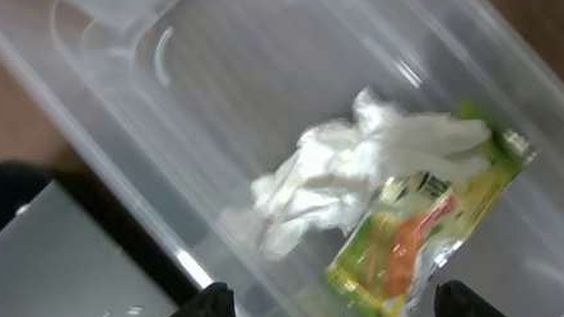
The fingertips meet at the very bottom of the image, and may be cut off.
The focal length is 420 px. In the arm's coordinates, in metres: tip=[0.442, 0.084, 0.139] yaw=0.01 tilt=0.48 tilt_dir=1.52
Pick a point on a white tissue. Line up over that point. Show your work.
White tissue: pixel (312, 196)
Spot straight below the gripper: (322, 229)
Gap right in the image ≈ -0.006 m
Gap up in the image ≈ 0.016 m
Image right, in the arm's axes = (cos(yaw), sin(yaw)) = (cos(0.01), sin(0.01)) = (1.000, 0.010)
Image up, in the arm's axes = (-sin(yaw), cos(yaw)) = (-0.010, 1.000)
Move = gap right × image right + gap up × image up = -0.006 × (1.000, 0.010) + 0.016 × (-0.010, 1.000) = (-0.006, 0.016) m
Goal = tip + move = (0.442, 0.084) + (-0.006, 0.016) = (0.436, 0.100) m
Distance to move = √((-0.006)² + 0.016²) = 0.017 m
Lined up to begin with (within 0.02 m)? 0.017 < 0.02, so yes
